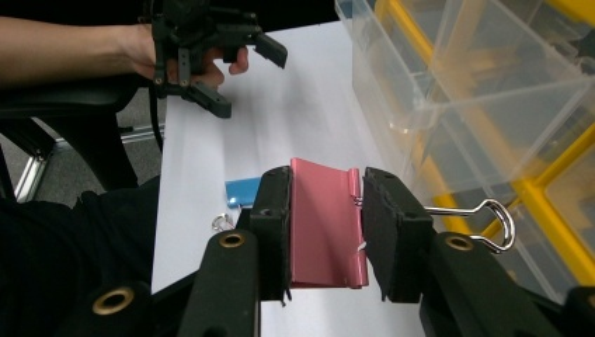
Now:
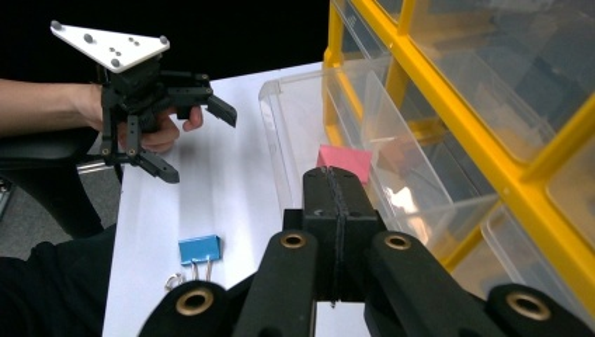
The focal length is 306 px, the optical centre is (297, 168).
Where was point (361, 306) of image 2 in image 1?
hidden
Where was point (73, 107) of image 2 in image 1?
[120, 48]
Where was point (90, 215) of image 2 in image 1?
[128, 173]
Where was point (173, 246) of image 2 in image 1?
[219, 189]
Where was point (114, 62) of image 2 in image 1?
out of view
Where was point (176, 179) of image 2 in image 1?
[227, 113]
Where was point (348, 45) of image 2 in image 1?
out of view
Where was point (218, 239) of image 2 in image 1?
hidden
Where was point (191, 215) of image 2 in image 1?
[237, 160]
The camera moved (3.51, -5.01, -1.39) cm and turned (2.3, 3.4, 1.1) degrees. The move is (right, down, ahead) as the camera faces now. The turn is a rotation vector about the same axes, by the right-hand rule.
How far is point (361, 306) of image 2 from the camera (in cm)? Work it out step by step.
Same point in image 1: hidden, so can't triangulate
Estimated depth ≈ 30.0 cm
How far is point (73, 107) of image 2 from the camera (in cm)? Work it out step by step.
Same point in image 1: (120, 48)
Lens distortion: small
Corrected for the turn = (120, 48) rotated by (-2.3, -3.4, -1.1) degrees = (96, 61)
Disparity in y = 61 - 107 = -46 px
Pixels from centre = 61 - 168 = -107 px
Depth = (focal length * move down - pixels from centre * move ahead) / disparity = (306 * (-5.01) - (-107) * (-1.39)) / (-46) = (-1533.06 - 148.73) / (-46) = -1681.79 / (-46) = 36.6 cm
